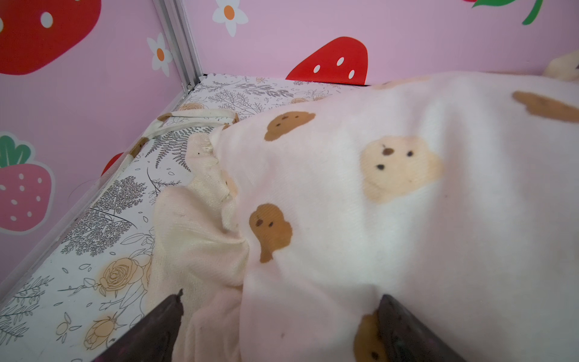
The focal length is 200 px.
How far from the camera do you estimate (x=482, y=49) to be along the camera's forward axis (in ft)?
1.005

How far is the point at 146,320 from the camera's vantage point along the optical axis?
0.073m

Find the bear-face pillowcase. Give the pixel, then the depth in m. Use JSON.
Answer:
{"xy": [375, 203], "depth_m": 0.097}

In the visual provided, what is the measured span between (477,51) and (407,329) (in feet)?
1.385

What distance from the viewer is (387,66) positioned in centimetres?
34.6

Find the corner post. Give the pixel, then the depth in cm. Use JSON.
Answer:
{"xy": [177, 40], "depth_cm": 36.0}

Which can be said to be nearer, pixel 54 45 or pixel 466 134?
pixel 466 134

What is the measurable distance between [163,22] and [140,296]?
398 mm

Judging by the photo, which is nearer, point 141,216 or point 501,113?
point 501,113

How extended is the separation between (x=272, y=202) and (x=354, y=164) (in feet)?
0.172

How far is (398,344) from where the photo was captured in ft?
0.256

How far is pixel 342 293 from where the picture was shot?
0.096 m

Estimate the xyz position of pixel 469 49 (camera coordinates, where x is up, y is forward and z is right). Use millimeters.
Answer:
(195, 310, 284)

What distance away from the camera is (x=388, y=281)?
0.297 feet

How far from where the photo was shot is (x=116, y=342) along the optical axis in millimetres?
63

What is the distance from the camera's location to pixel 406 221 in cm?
9.2

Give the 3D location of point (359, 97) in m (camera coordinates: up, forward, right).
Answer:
(0.053, 0.130, 0.049)

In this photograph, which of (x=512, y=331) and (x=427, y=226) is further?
(x=427, y=226)

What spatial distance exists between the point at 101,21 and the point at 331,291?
1.285 ft
